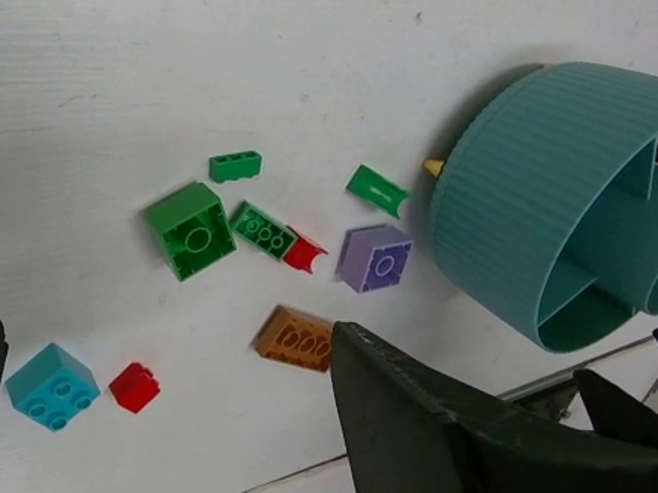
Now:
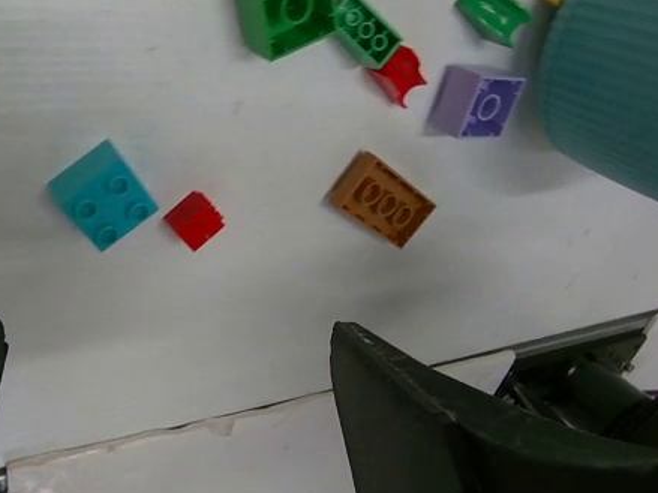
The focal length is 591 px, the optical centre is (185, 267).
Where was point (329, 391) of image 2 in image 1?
[278, 480]
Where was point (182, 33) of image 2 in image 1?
[106, 259]
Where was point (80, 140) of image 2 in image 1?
[29, 348]
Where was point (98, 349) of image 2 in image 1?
[63, 488]
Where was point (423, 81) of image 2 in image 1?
[324, 251]
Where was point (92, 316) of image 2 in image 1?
[55, 466]
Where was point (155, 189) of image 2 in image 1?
[98, 369]
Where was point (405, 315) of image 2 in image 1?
hidden
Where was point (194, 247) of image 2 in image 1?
[135, 411]
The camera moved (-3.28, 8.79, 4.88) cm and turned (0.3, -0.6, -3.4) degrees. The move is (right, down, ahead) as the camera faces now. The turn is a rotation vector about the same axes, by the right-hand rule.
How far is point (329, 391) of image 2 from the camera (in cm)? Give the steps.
In image 1: (278, 480)
Lens distortion: small
With the camera's turn undone = (278, 480) rotated by (-0.3, 0.6, 3.4) degrees = (272, 489)
Shift in y = 489 - 391 = 98 px
Pixels from centre = 489 - 267 = 222 px
Depth = (focal length * move down - pixels from centre * move ahead) / shift = (591 * 8.79 - 222 * 4.88) / 98 = (5194.89 - 1083.36) / 98 = 4111.53 / 98 = 42.0 cm
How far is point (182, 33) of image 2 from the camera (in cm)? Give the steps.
In image 1: (106, 259)
Lens distortion: small
With the camera's turn undone = (106, 259) rotated by (-0.3, 0.6, 3.4) degrees = (113, 258)
Shift in y = 258 - 33 = 225 px
Pixels from centre = 258 - 267 = -9 px
Depth = (focal length * move down - pixels from centre * move ahead) / shift = (591 * 8.79 - (-9) * 4.88) / 225 = (5194.89 - (-43.92)) / 225 = 5238.81 / 225 = 23.3 cm
